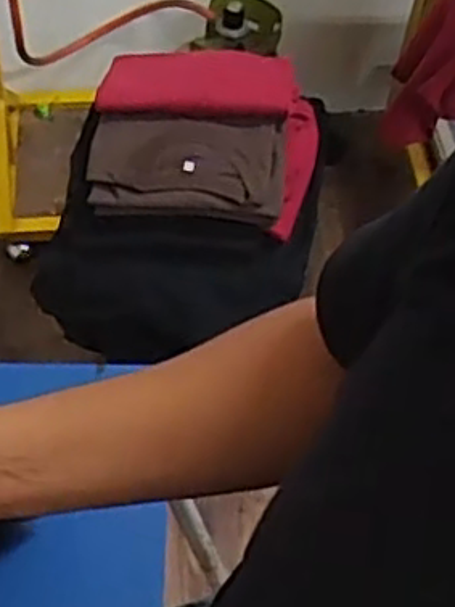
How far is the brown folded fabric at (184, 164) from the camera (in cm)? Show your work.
Edges: (85, 166), (283, 174)
True size ≈ 26.0 cm
Apparent size = √((283 − 85)² + (174 − 166)²) = 198 px
Focal length ≈ 950 px
Distance = focal length × true size / apparent size = 950 × 26.0 / 198 = 124.7 cm
